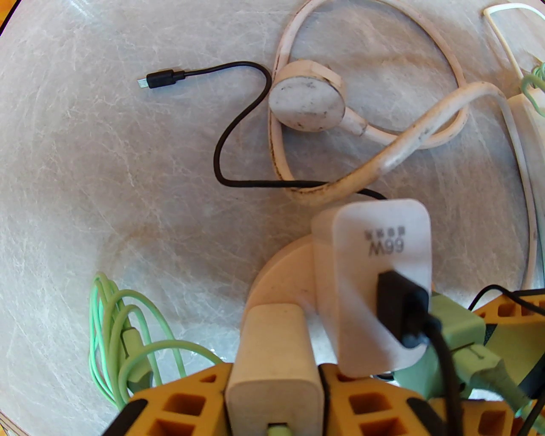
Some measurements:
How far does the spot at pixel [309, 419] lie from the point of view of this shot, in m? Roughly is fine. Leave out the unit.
0.06
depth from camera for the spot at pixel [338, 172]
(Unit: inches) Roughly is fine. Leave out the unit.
6
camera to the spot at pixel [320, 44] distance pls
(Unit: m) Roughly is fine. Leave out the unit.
0.14
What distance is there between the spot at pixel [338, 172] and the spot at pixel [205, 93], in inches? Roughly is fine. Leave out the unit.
3
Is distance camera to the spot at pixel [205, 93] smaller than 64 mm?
No.
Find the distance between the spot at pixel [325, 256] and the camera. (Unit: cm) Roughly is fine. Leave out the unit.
8
